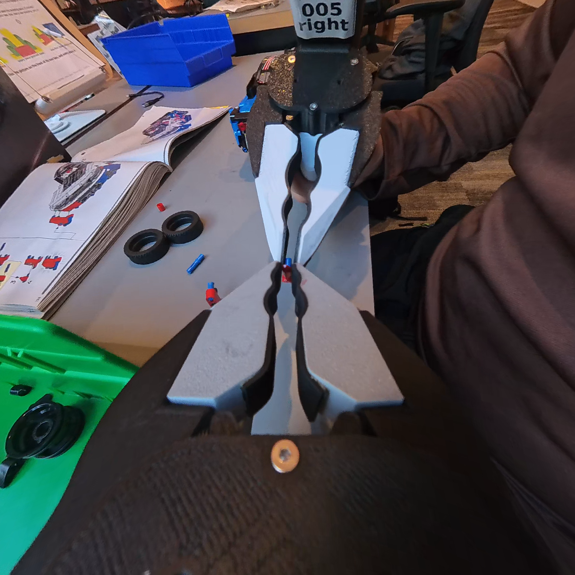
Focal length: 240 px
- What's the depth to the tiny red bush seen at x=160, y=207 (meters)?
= 0.307
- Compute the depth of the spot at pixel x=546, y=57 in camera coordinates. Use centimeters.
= 21.5
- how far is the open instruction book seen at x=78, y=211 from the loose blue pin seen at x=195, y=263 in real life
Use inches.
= 7.1
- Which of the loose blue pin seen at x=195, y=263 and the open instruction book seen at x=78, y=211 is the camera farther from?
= open instruction book
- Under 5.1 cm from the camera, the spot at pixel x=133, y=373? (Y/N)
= N
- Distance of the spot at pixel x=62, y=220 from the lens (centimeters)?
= 28.5
